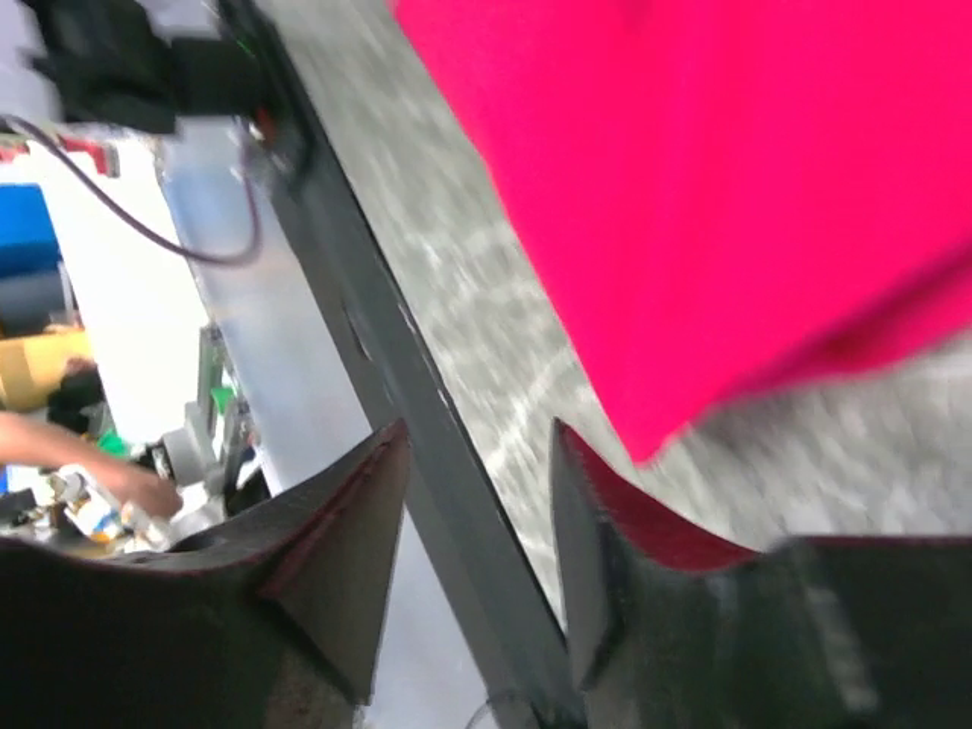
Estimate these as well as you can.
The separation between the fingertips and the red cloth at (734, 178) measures 10 centimeters.
